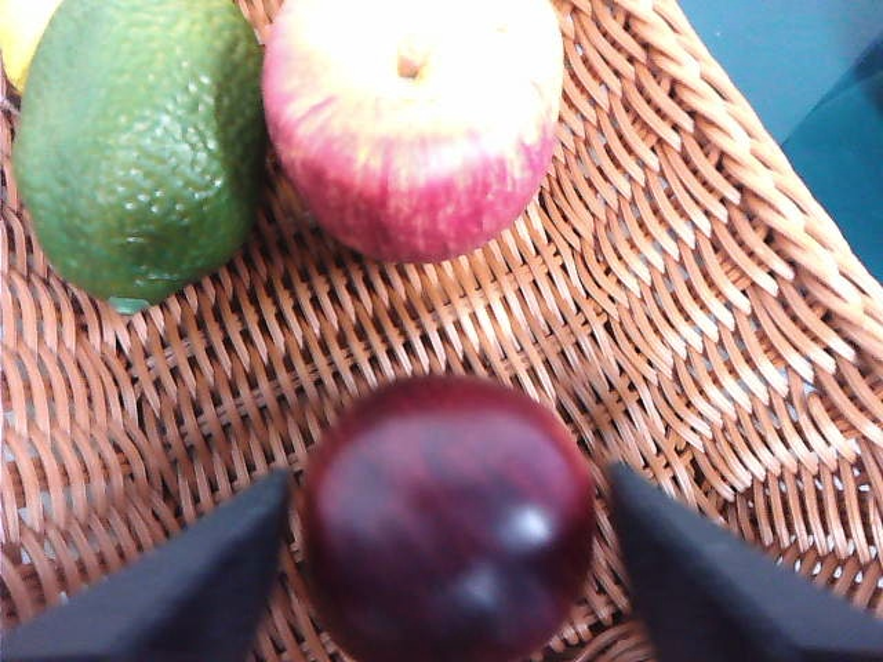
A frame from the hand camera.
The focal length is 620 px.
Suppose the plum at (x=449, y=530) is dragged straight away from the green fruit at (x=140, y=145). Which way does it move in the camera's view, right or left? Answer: Right
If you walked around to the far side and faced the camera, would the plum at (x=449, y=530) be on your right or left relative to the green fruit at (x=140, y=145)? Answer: Left
